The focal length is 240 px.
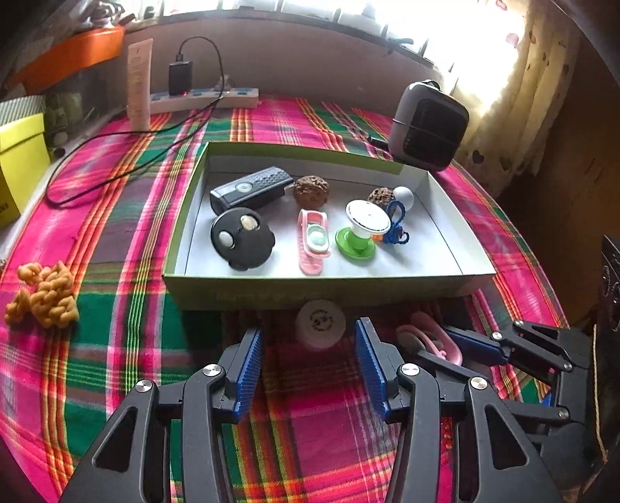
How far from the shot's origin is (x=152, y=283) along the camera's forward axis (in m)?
0.130

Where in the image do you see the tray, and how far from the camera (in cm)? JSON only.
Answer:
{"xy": [310, 288], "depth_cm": 12.4}

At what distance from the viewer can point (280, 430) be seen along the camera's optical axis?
3.92 inches

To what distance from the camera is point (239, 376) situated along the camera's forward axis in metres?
0.075

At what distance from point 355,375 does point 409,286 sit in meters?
0.064

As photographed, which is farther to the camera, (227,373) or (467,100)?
(467,100)

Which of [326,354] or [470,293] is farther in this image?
[470,293]

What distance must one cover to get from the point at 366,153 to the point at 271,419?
0.334 m

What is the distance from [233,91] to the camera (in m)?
0.339

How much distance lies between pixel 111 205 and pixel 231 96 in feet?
0.947

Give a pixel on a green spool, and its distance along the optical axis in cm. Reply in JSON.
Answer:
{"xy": [360, 230], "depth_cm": 16.1}

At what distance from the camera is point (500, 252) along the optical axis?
0.251 meters

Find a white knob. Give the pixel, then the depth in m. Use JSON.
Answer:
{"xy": [404, 195], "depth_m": 0.215}

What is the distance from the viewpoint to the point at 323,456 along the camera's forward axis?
0.094 m

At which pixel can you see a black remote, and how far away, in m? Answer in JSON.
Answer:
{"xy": [250, 190], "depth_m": 0.166}

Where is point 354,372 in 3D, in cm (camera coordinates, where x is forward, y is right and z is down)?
(12.7, 2.6, 6.3)

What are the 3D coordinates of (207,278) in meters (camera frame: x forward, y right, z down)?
(0.104, -0.048, 0.007)

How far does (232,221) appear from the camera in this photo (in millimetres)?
143

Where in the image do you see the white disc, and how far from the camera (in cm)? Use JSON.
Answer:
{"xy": [321, 324], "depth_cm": 12.4}

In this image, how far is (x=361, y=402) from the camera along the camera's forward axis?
11.6 centimetres

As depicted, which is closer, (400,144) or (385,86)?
(400,144)

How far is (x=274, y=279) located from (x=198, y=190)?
11.1 centimetres

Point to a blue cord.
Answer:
(397,224)
